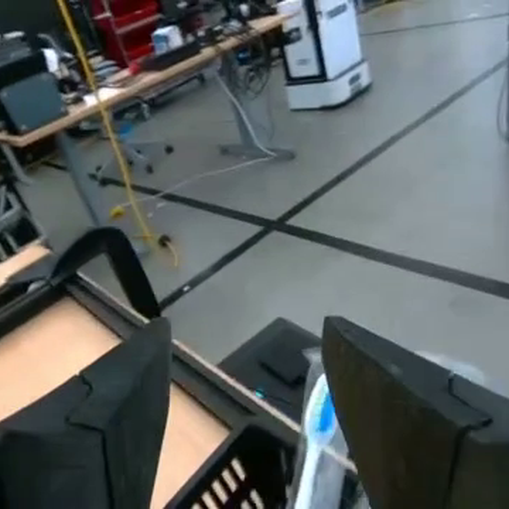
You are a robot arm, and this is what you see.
What is the depth gap between the gripper fingertips and the toothbrush, along the approach direction only? I need it in cm. Roughly is fine.
6 cm
What is the depth gap between the gripper fingertips and the black basket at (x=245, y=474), along the approach direction only? I need it in cm. Roughly is fine.
7 cm
Must the end effector translate rightward to align with the toothbrush?
yes
